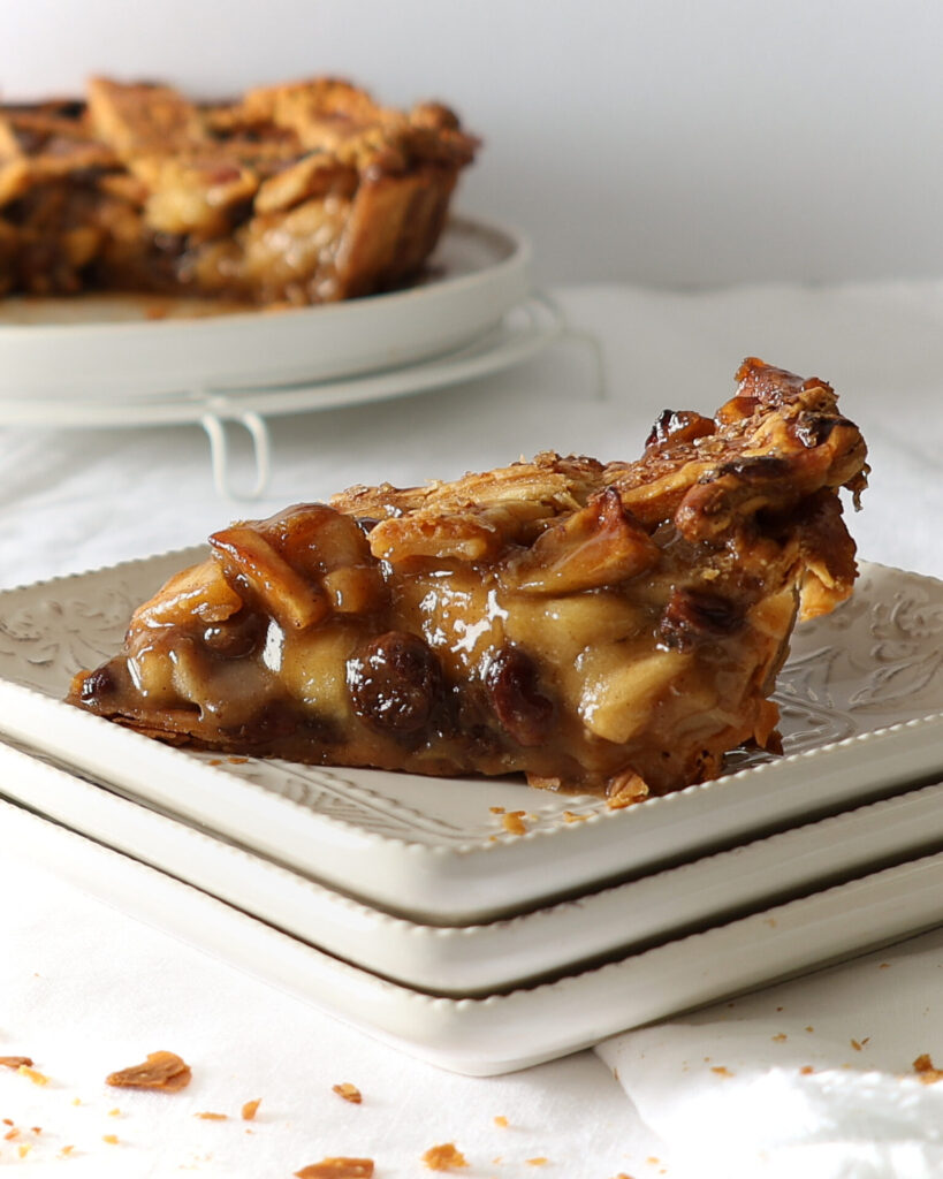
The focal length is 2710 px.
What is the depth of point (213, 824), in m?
0.377
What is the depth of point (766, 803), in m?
0.364
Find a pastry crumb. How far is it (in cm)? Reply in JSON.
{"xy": [153, 1074], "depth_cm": 36.0}
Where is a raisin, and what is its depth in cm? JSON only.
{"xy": [395, 683], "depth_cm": 39.1}
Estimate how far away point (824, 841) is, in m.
0.367
